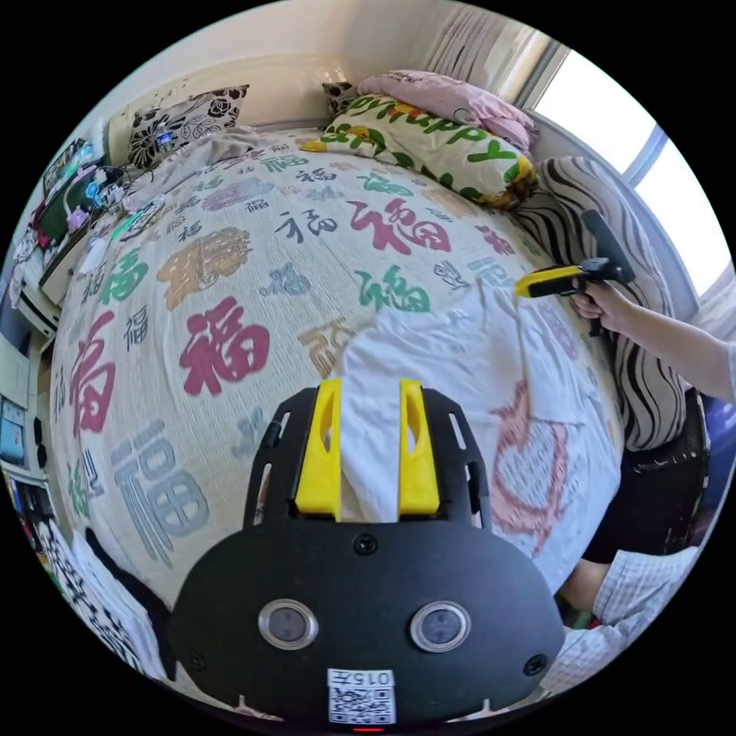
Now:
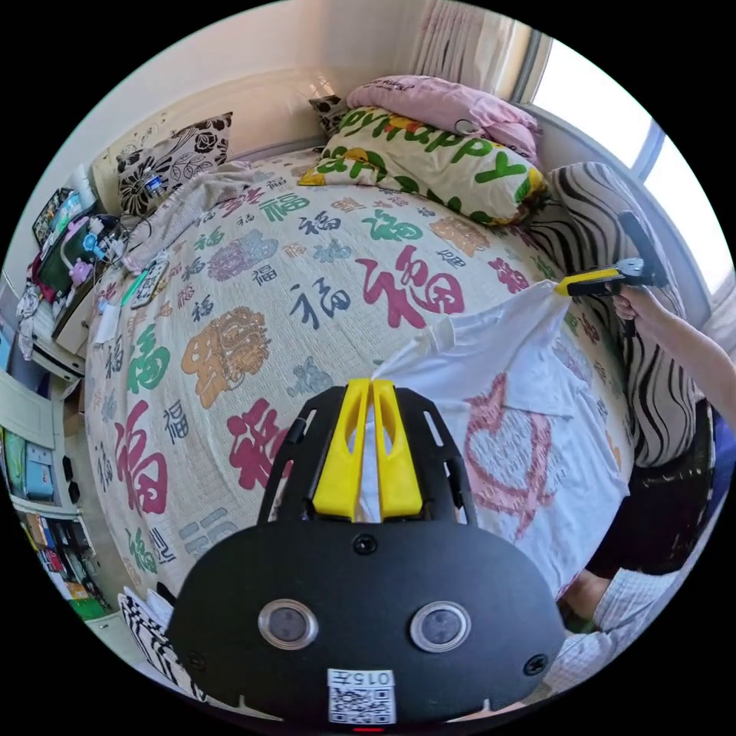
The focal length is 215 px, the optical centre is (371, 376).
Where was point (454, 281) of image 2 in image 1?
[441, 229]
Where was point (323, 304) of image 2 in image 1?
[310, 226]
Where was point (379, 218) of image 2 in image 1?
[373, 178]
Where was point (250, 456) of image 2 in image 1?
[203, 355]
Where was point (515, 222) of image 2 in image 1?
[504, 207]
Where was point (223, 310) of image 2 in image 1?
[210, 230]
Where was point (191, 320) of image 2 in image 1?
[176, 240]
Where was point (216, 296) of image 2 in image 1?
[206, 221]
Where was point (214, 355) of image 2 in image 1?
[191, 264]
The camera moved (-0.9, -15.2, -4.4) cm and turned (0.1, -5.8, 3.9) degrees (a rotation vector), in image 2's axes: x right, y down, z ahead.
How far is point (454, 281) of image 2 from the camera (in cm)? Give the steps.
Same point in image 1: (441, 229)
Lens distortion: too large to triangulate
Estimated depth ≈ 48.9 cm
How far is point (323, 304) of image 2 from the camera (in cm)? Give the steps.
Same point in image 1: (310, 226)
Lens distortion: too large to triangulate
Estimated depth ≈ 43.3 cm
